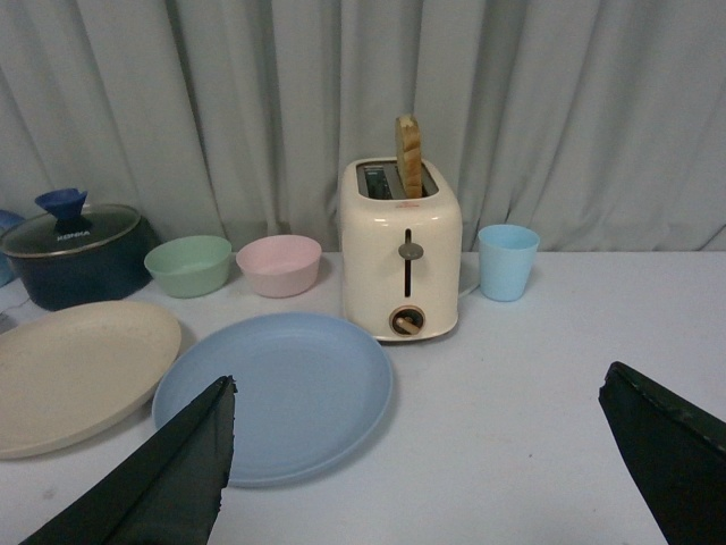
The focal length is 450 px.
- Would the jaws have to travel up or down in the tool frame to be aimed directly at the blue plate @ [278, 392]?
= down
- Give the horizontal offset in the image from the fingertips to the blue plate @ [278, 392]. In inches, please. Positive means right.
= -3.7
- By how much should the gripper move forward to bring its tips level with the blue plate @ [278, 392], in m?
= 0.260
